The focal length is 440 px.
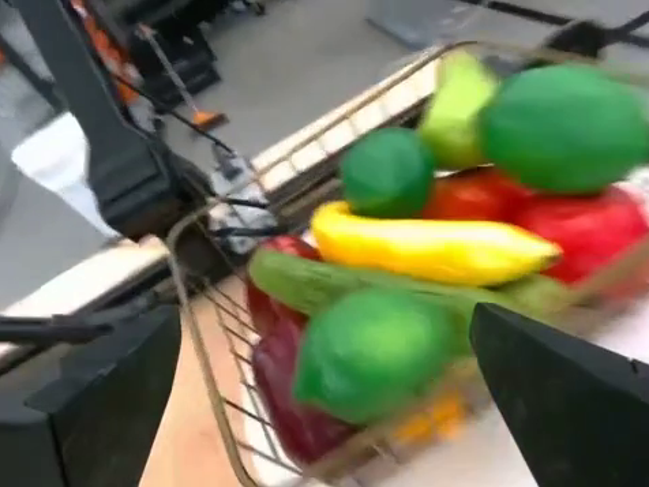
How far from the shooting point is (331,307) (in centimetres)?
18.8

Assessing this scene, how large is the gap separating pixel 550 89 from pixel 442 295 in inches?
5.23

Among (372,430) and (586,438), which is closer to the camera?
(586,438)

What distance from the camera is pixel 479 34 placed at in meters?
2.207

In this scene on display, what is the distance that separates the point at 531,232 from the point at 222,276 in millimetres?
291

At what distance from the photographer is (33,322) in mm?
410

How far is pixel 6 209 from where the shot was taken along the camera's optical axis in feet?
9.861

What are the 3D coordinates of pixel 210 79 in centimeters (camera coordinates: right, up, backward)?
(-82.4, 117.7, -310.9)

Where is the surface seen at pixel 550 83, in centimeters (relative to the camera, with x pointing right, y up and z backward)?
(12.1, 8.6, -25.0)

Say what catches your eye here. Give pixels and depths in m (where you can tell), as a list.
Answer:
- long green cucumber (389, 280)
- round green lime (370, 353): 0.168 m

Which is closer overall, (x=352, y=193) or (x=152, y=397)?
(x=152, y=397)

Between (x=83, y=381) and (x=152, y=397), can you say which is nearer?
(x=83, y=381)

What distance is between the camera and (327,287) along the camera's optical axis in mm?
236

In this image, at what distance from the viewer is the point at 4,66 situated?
184.7 cm

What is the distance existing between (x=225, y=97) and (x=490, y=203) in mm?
2880

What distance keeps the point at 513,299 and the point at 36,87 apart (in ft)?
7.840

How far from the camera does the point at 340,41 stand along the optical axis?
2.797 metres

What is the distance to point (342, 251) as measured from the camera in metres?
0.254
